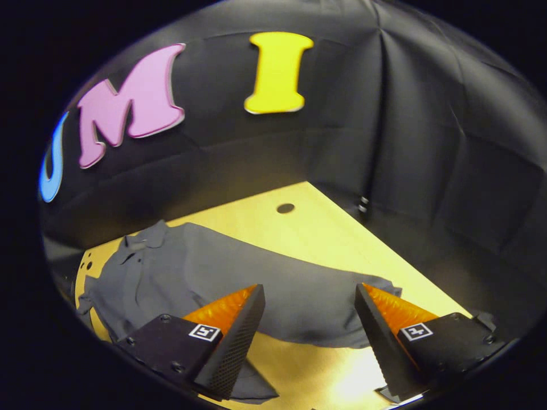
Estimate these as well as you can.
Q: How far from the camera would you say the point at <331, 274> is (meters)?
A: roughly 0.294 meters
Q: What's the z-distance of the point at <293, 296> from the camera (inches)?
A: roughly 10.6 inches
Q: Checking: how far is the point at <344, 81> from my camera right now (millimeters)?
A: roughly 419 millimeters
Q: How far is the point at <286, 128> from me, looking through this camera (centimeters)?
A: roughly 51.0 centimeters
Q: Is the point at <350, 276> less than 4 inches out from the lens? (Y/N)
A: N
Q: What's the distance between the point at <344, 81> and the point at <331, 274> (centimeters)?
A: roughly 61.0 centimeters
